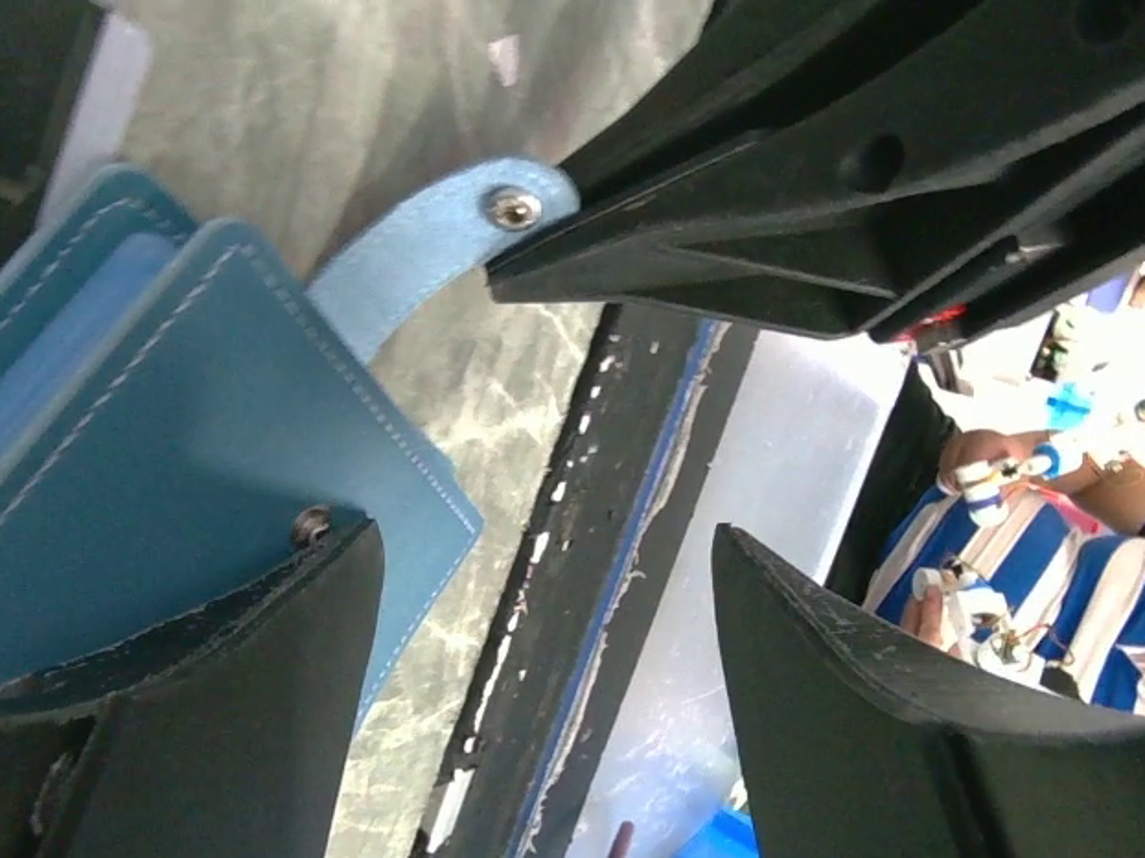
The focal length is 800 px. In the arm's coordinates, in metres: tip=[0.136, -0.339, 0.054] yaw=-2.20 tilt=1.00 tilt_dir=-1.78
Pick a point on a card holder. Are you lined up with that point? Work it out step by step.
Card holder: at (142, 405)
Where the gripper would land if lowered vertically: (437, 491)
Offset right in the picture ≈ -0.053 m
Offset up in the picture ≈ 0.044 m
Picture right, in the arm's axes = (cos(yaw), sin(yaw)) = (cos(-2.20), sin(-2.20)) = (-0.589, -0.808)
Picture up, in the arm's axes = (-sin(yaw), cos(yaw)) = (0.808, -0.589)
Move = offset right × picture right + offset up × picture up = -0.053 × (-0.589, -0.808) + 0.044 × (0.808, -0.589) = (0.067, 0.017) m
Goal = tip + move = (0.136, -0.339) + (0.067, 0.017) = (0.203, -0.322) m
Length of the move = √(0.067² + 0.017²) = 0.069 m
Lined up (within 0.02 m)? 0.069 ≥ 0.02, so no
